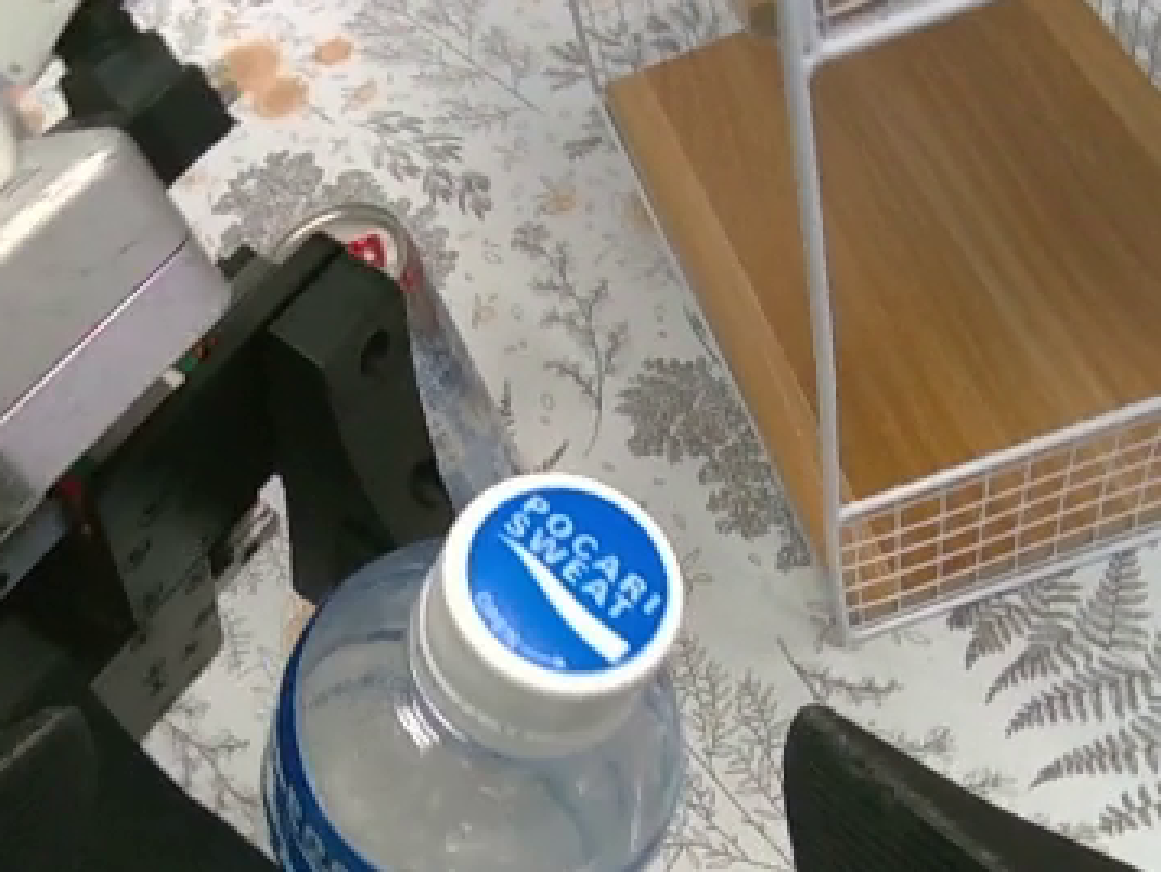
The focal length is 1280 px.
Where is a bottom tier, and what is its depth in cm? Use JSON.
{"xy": [1091, 349], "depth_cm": 44.0}
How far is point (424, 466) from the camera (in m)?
0.225
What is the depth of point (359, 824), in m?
0.177
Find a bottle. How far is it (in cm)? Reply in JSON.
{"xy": [479, 733], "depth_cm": 15.9}
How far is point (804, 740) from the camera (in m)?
0.140
